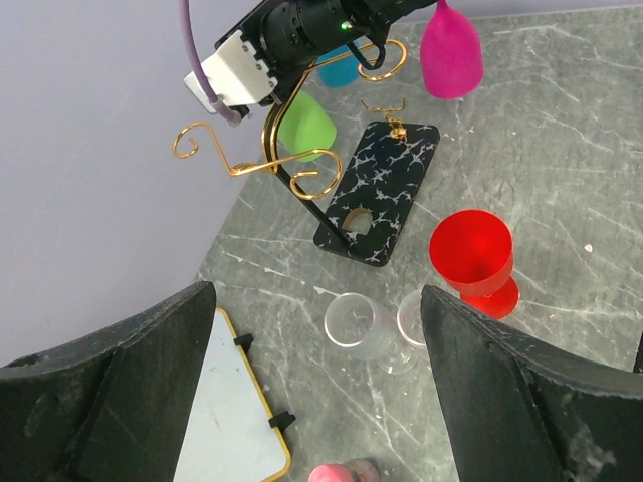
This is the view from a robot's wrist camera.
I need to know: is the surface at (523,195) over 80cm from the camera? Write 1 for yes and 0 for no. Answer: 0
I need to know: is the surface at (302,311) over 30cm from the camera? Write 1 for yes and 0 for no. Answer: 1
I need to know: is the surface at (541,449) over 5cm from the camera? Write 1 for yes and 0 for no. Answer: 1
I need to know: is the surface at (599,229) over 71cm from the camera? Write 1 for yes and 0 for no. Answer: 0
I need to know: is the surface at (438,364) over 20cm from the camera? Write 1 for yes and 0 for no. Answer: 0
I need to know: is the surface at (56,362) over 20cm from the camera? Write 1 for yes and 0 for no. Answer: 0
